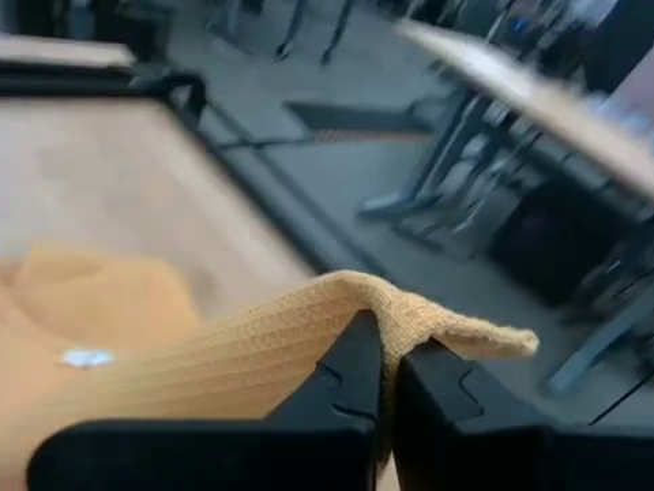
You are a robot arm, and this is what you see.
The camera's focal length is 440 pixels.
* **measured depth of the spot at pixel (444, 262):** 2331mm
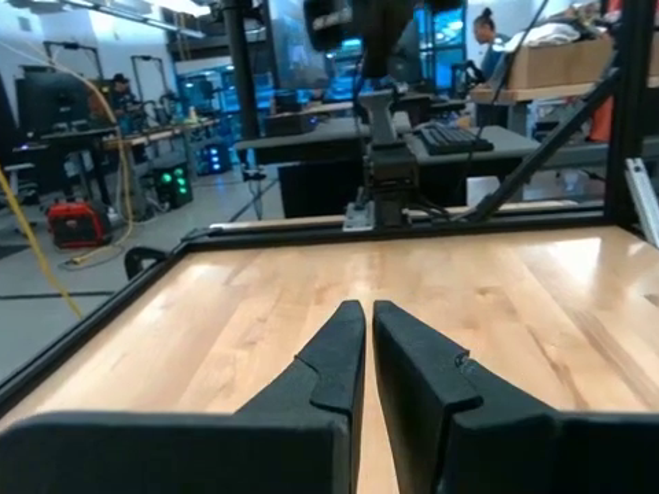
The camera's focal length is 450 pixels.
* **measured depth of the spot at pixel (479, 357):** 416mm
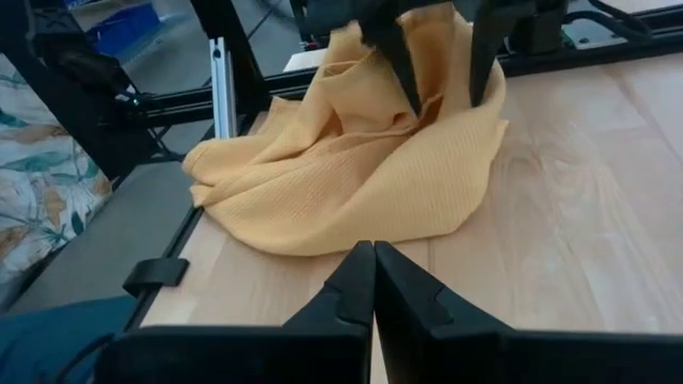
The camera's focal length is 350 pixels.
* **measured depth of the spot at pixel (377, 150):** 312mm
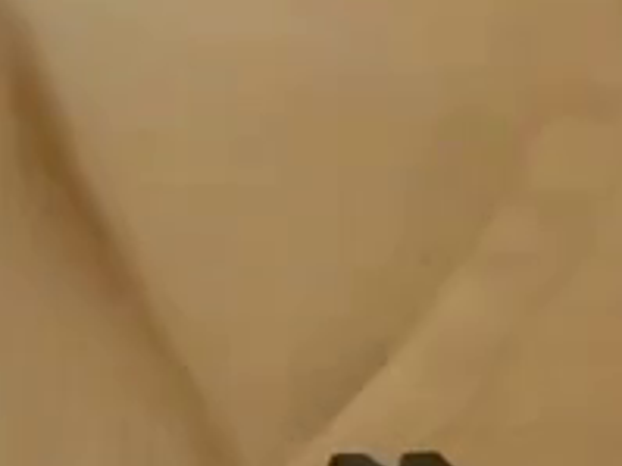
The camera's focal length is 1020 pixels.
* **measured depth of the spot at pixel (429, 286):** 186mm
